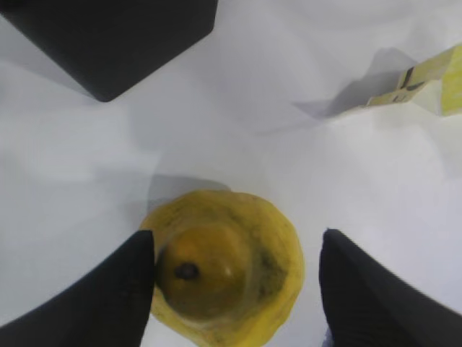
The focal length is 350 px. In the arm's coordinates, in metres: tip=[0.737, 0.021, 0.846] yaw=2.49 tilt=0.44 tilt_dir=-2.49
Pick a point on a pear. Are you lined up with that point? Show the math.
Pear: at (231, 267)
Where the gripper would land: (238, 254)
Gap right in the image ≈ -0.004 m
Gap up in the image ≈ -0.002 m
Image right, in the arm's axes = (cos(yaw), sin(yaw)) = (cos(2.49), sin(2.49)) = (-0.795, 0.606)
Image up, in the arm's axes = (-sin(yaw), cos(yaw)) = (-0.606, -0.795)
Move = gap right × image right + gap up × image up = -0.004 × (-0.795, 0.606) + (-0.002) × (-0.606, -0.795) = (0.004, -0.001) m
Goal = tip + move = (0.737, 0.021) + (0.004, -0.001) = (0.741, 0.020) m
Length of the move = √(0.004² + (-0.001)²) = 0.004 m
Lined up (within 0.02 m)? 0.004 < 0.02, so yes
